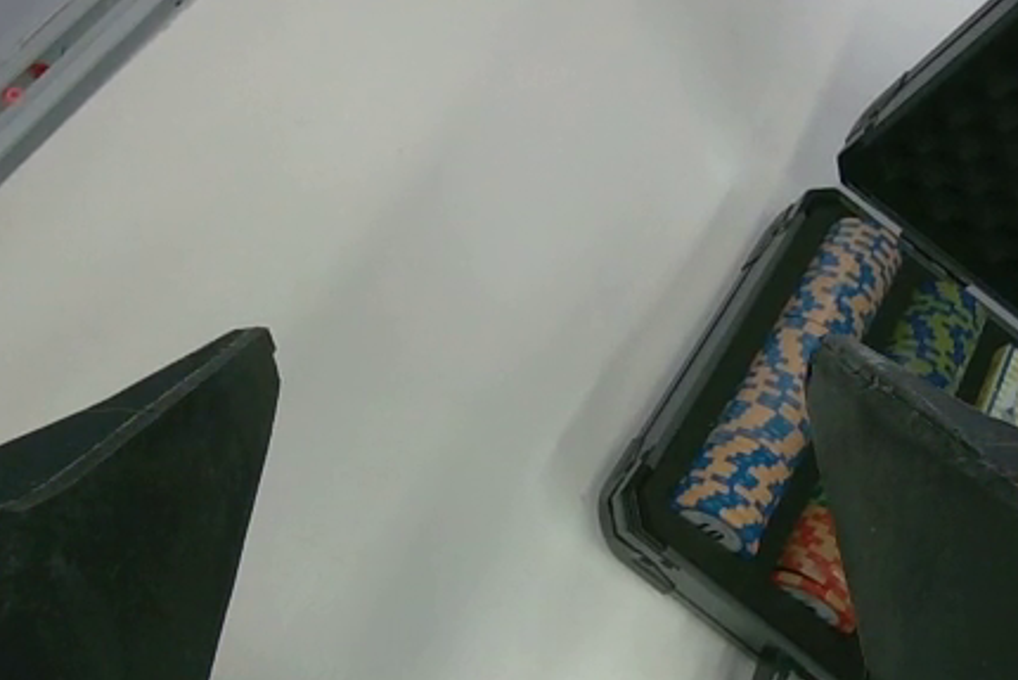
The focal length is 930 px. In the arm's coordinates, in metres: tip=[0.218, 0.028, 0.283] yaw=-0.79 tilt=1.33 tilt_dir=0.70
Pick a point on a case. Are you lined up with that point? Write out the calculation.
Case: pixel (711, 475)
Going straight down, the gripper lands at: (345, 556)
Gap right in the image ~ 0.138 m
Gap up in the image ~ 0.030 m
Image right, in the arm's axes = (cos(yaw), sin(yaw)) = (cos(-0.79), sin(-0.79)) = (0.704, -0.710)
Image up, in the arm's axes = (-sin(yaw), cos(yaw)) = (0.710, 0.704)
Move = gap right * image right + gap up * image up = 0.138 * (0.704, -0.710) + 0.030 * (0.710, 0.704) = (0.118, -0.077) m
Target = tip + move = (0.218, 0.028) + (0.118, -0.077) = (0.336, -0.049) m
Length of the move = sqrt(0.118**2 + (-0.077)**2) = 0.141 m
Lined up (within 0.02 m)? 0.141 >= 0.02, so no
